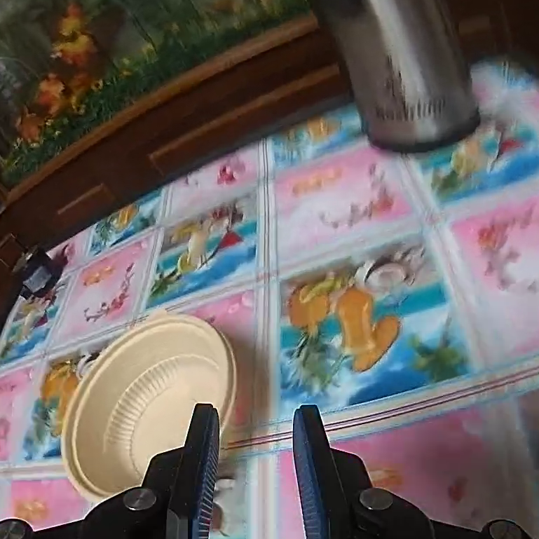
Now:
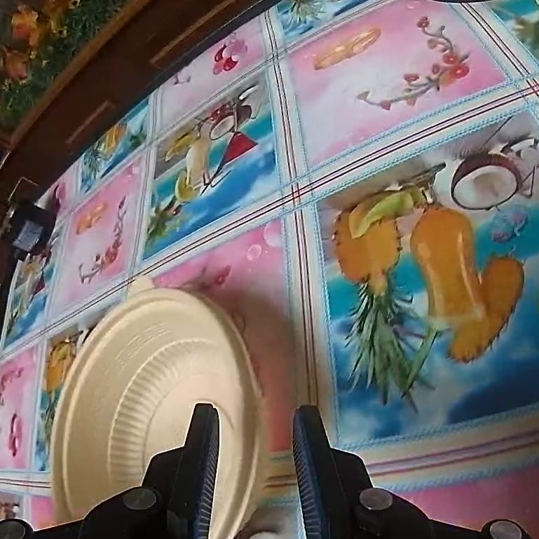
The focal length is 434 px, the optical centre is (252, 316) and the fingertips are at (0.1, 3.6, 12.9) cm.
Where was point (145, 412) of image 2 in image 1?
[138, 408]
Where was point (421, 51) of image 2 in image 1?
[365, 190]
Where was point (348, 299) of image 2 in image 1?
[293, 338]
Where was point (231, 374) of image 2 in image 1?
[221, 380]
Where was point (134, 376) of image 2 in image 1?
[136, 381]
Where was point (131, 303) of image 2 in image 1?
[150, 324]
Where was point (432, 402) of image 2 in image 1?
[338, 394]
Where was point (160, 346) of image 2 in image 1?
[159, 360]
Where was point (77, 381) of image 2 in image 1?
[89, 384]
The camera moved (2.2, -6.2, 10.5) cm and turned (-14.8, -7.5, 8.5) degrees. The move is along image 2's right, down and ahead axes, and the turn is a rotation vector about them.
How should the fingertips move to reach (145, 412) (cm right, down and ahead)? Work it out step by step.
In image 1: (138, 408)
Lens distortion: small
Without the rotation = (138, 408) rotated by (14.8, 7.5, -8.5) degrees = (205, 305)
Disparity in y = 305 - 412 = -107 px
Pixels from centre = 305 - 316 = -11 px
Depth = (focal length * move down - pixels from centre * move ahead) / disparity = (434 * (-6.2) - (-11) * 10.5) / (-107) = (-2690.8 - (-115.5)) / (-107) = -2575.3 / (-107) = 24.1 cm
Right of the camera: about -6.2 cm
Down from the camera: about 5.6 cm
From the fingertips = (right, down, depth) - fingertips = (-6.2, 5.6, 24.1) - (0.1, 3.6, 12.9) = (-6.3, 2.0, 11.2) cm
Is that point where the fingertips would close? no
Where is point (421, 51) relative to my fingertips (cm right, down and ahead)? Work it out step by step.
In image 1: (365, 190)
Lens distortion: too large to triangulate
Estimated depth: about 20.5 cm
Right of the camera: about 9.9 cm
Down from the camera: about -15.5 cm
From the fingertips = (right, down, depth) - fingertips = (9.9, -15.5, 20.5) - (0.1, 3.6, 12.9) = (9.8, -19.1, 7.6) cm
Is that point where the fingertips would close? no
